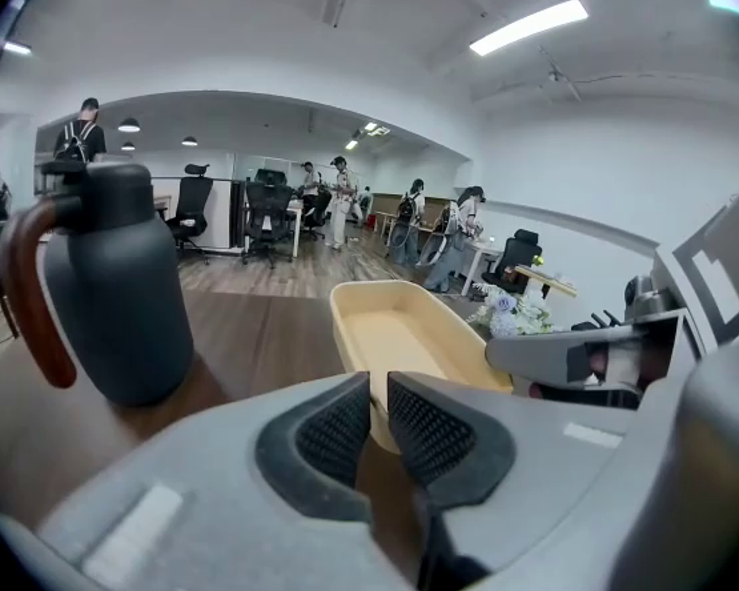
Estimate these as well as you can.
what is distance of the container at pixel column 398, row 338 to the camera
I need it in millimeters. 186 mm.
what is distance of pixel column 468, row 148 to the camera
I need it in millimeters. 2418 mm.
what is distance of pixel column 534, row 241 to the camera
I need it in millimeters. 1994 mm.
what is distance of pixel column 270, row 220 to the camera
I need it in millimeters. 1986 mm.
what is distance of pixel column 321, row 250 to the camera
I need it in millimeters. 3230 mm.
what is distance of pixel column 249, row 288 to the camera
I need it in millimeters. 1716 mm.
